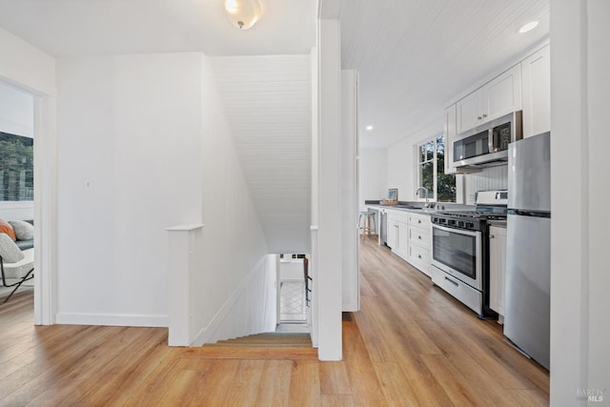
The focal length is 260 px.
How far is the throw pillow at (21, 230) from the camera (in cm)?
368.2
